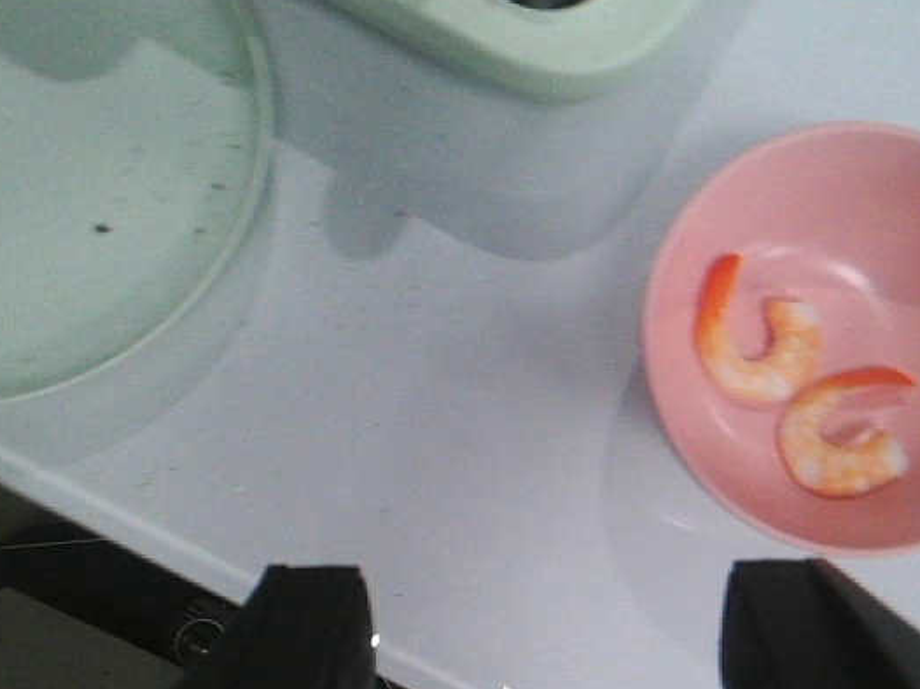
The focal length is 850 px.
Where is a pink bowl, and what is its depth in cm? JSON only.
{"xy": [873, 222], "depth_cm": 30.4}
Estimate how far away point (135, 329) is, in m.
0.289
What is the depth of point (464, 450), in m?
0.305
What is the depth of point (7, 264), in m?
0.294
